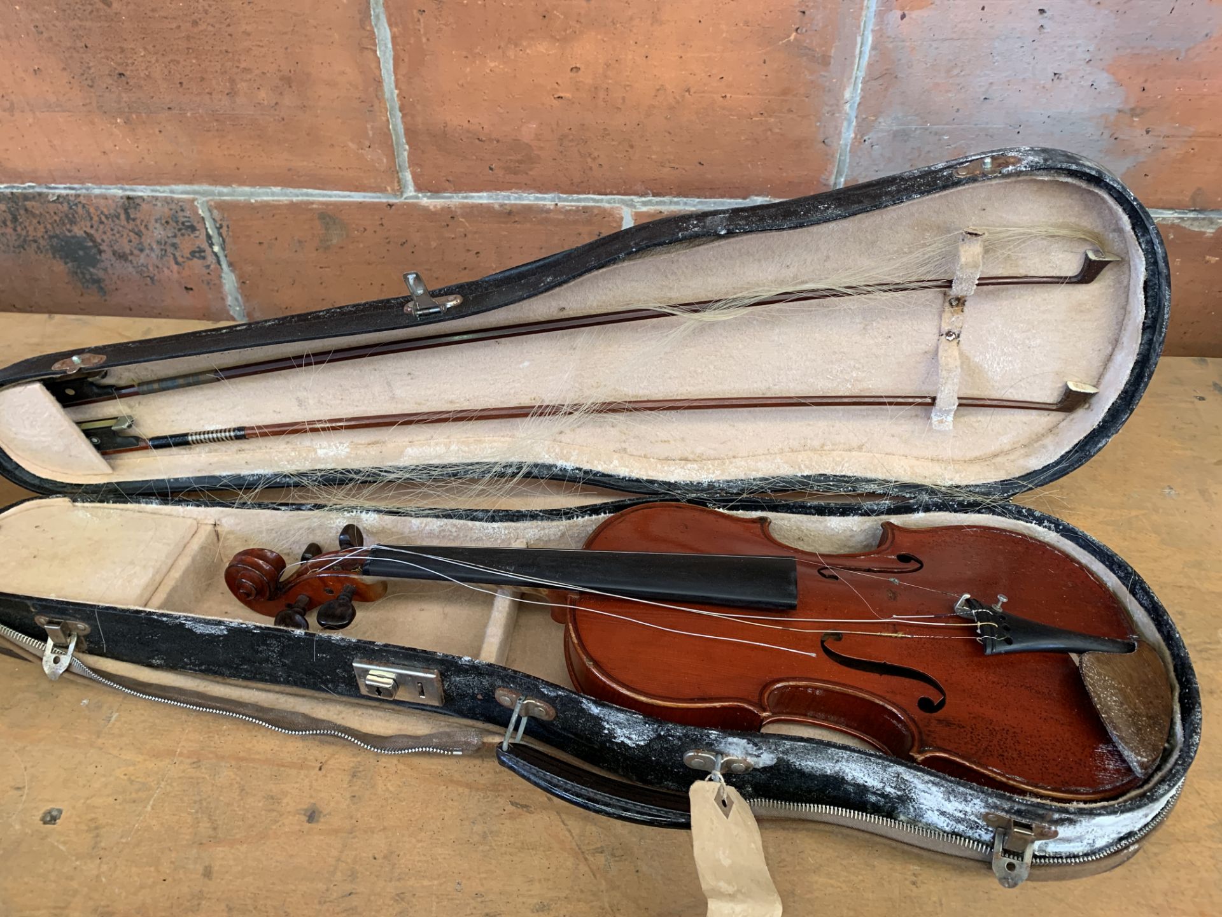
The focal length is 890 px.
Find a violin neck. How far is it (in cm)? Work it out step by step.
Location: (603, 574)
Edges: (365, 563), (797, 584)
Apparent span = sqrt((797 - 365)^2 + (584 - 563)^2) = 433 px
Real span ≈ 26.8 cm
Distance from the camera = focal length * real span / apparent span = 890 * 26.8 / 433 = 55.1 cm
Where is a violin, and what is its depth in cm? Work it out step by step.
Location: (811, 636)
Edges: (240, 555), (1171, 702)
Apparent span = sqrt((1171 - 240)^2 + (702 - 555)^2) = 943 px
Real span ≈ 56.3 cm
Distance from the camera = focal length * real span / apparent span = 890 * 56.3 / 943 = 53.1 cm
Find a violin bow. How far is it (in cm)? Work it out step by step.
Location: (516, 330)
Edges: (54, 389), (1117, 257)
Apparent span = sqrt((1117 - 54)^2 + (389 - 257)^2) = 1071 px
Real span ≈ 74.7 cm
Distance from the camera = focal length * real span / apparent span = 890 * 74.7 / 1071 = 62.1 cm
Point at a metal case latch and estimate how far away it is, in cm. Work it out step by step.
Location: (400, 684)
Edges: (352, 669), (443, 693)
Apparent span = sqrt((443 - 352)^2 + (693 - 669)^2) = 94 px
Real span ≈ 5.6 cm
Distance from the camera = focal length * real span / apparent span = 890 * 5.6 / 94 = 53.0 cm
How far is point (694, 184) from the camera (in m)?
0.753
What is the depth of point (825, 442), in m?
0.652
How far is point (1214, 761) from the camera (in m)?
0.532
